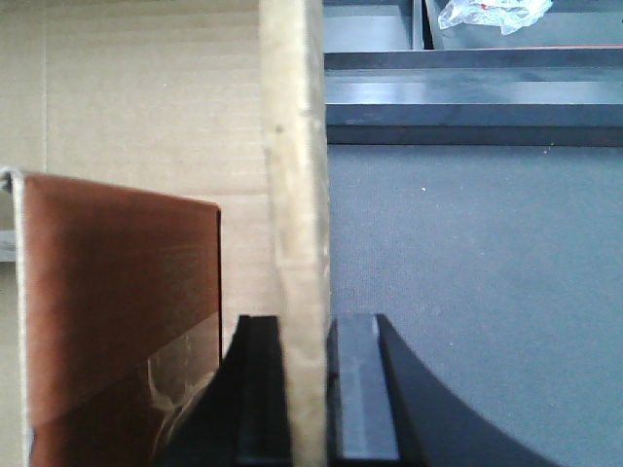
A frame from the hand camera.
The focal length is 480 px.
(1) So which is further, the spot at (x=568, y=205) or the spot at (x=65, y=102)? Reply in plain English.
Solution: The spot at (x=568, y=205) lies farther out.
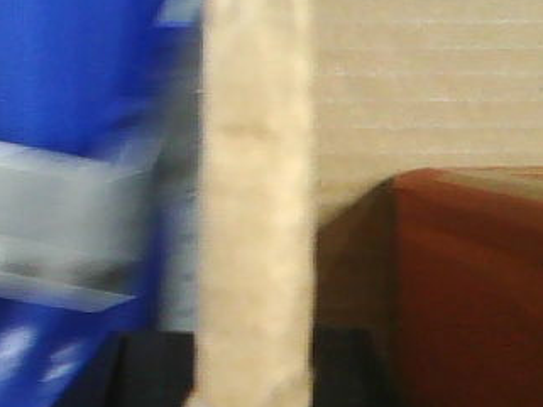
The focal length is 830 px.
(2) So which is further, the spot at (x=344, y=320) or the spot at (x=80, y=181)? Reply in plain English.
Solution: The spot at (x=80, y=181) lies farther out.
